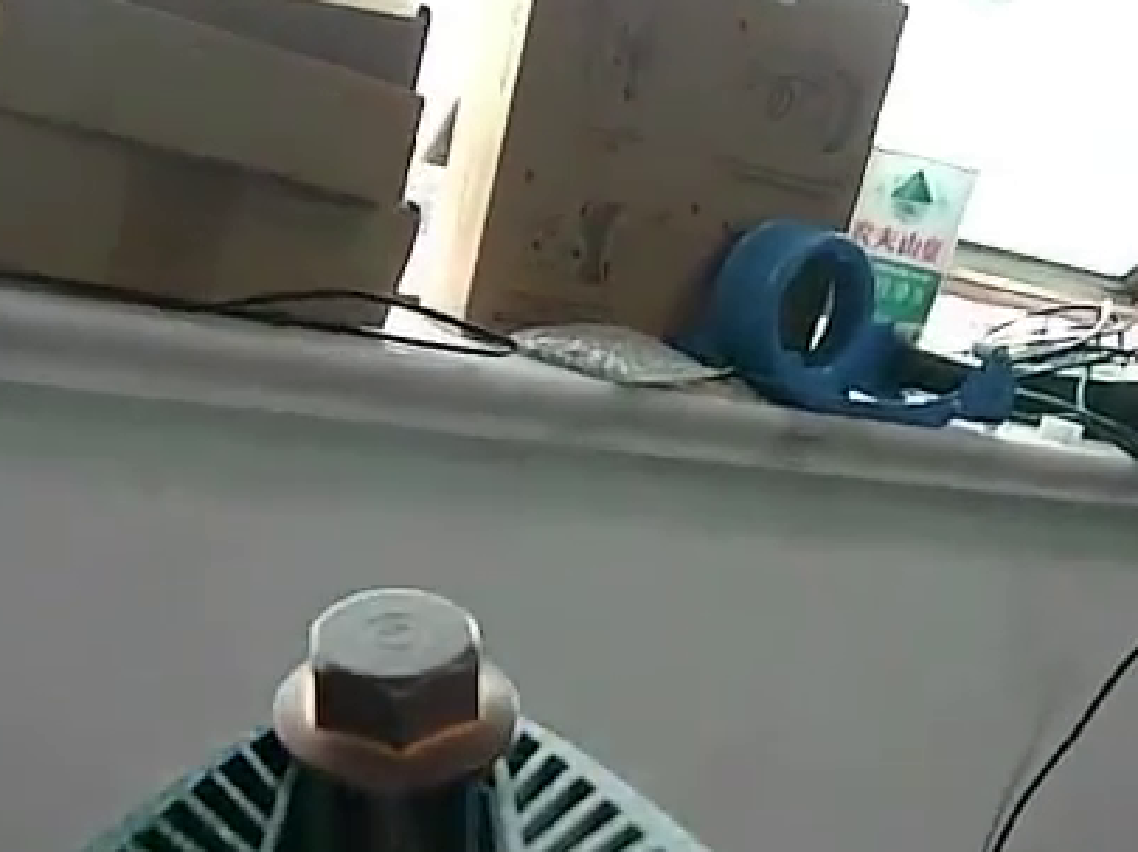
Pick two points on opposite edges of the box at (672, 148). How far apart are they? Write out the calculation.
Physical size: about 18.8 cm
Endpoints: (466, 92), (853, 198)
Size in pixels = sqrt((853 - 466)^2 + (198 - 92)^2) = 401 px
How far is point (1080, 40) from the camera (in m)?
1.054
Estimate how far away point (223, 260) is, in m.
0.438
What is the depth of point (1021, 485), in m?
0.618
